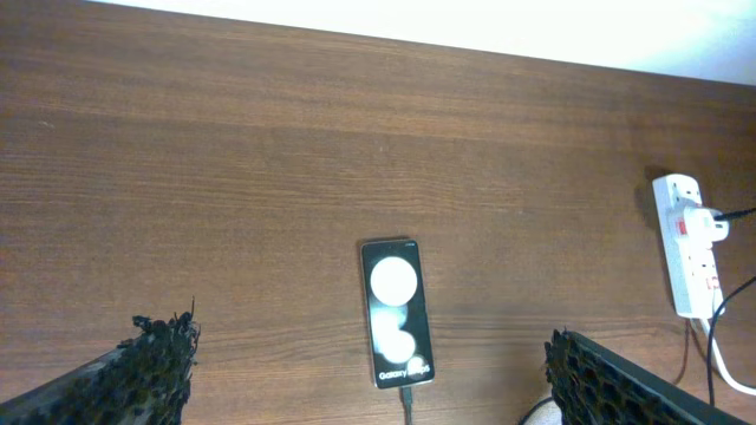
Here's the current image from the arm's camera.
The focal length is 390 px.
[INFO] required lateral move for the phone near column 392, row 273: right
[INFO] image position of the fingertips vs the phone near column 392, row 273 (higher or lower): lower
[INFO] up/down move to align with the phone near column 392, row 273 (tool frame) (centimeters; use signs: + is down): 19
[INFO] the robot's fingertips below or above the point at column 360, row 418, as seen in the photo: above
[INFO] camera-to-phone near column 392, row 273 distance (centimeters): 46
